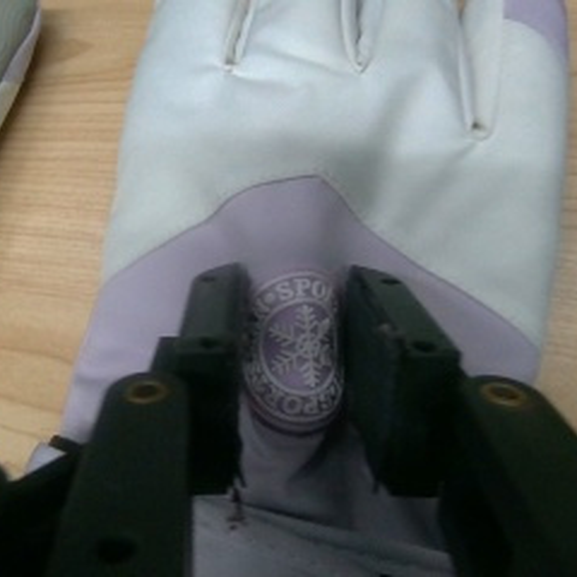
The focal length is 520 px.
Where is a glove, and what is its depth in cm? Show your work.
Position in the image: (342, 138)
Edge pixels: (119, 196), (550, 285)
Size in the image = √((550 − 119)² + (285 − 196)²) = 440 px
True size ≈ 10.1 cm
Depth = focal length × true size / size in the image = 520 × 10.1 / 440 = 11.9 cm
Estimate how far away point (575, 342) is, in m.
0.123
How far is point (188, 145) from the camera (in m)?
0.119
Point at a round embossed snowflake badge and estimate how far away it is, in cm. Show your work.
Position in the image: (294, 378)
Edge pixels: (293, 275), (293, 431)
Size in the image = 431 − 275 = 156 px
True size ≈ 2.9 cm
Depth = focal length × true size / size in the image = 520 × 2.9 / 156 = 9.7 cm
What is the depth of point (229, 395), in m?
0.075
